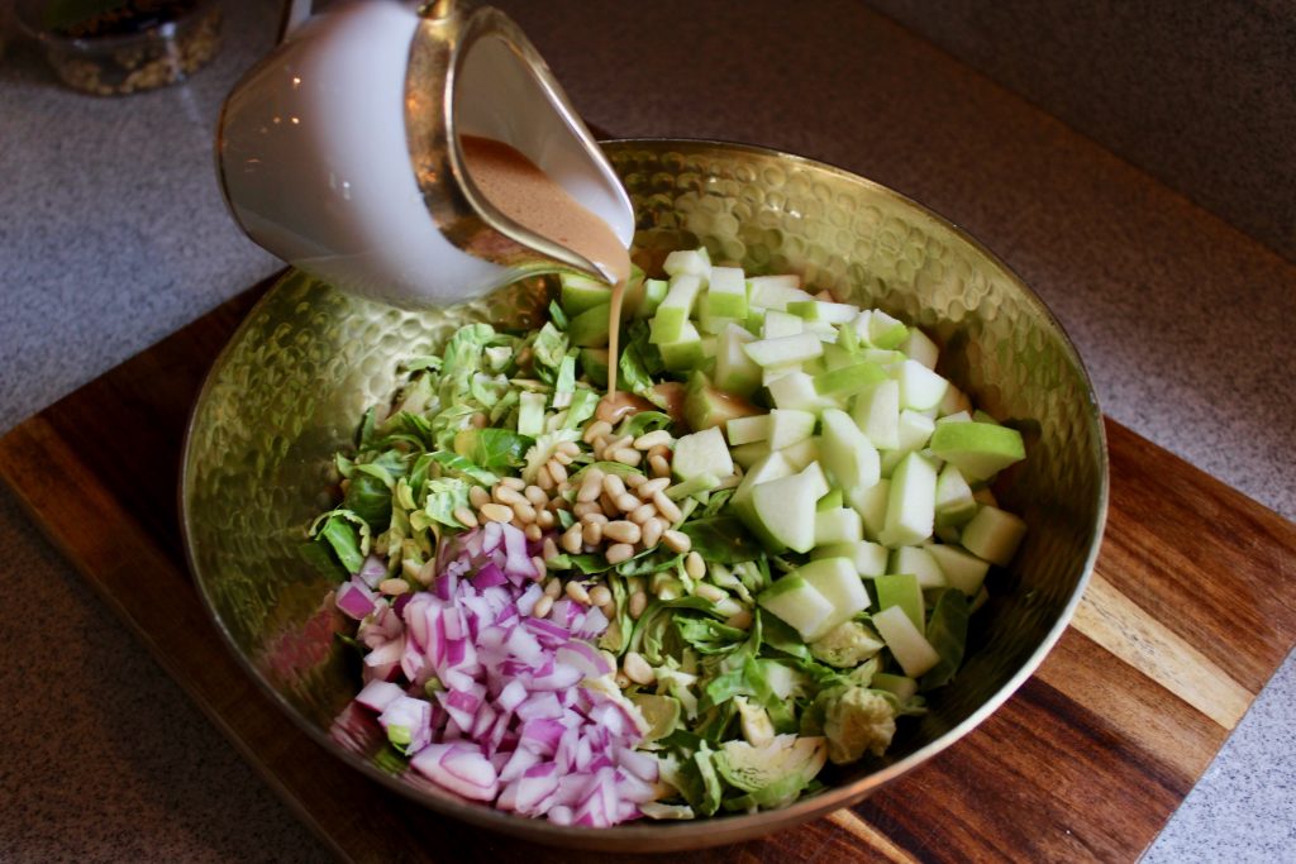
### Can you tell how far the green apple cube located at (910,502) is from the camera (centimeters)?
About 57.3 cm

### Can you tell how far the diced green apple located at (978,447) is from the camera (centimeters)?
About 58.0 cm

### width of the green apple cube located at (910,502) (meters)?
About 0.015 m

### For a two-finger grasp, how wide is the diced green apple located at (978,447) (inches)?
About 0.7 in

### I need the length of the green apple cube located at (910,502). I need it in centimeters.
About 2.8 cm

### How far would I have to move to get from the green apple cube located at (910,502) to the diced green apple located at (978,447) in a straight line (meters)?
About 0.028 m

